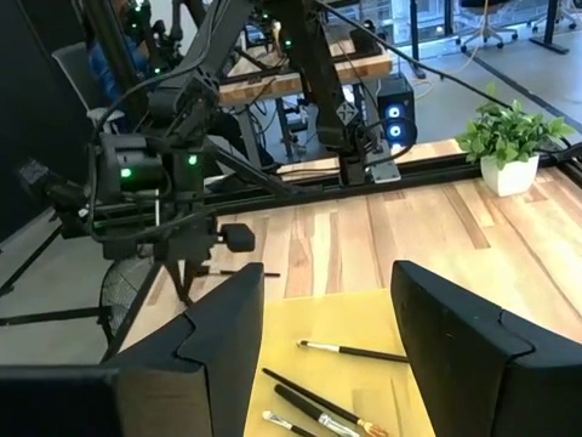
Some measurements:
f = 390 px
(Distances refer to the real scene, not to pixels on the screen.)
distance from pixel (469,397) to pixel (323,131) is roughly 26 inches
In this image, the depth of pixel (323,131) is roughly 27 inches.
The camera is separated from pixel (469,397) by 3 inches.
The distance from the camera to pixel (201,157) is 19 inches.
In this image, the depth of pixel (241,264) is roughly 26 inches.
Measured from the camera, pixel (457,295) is 3 inches away.
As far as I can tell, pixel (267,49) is 78 inches from the camera.
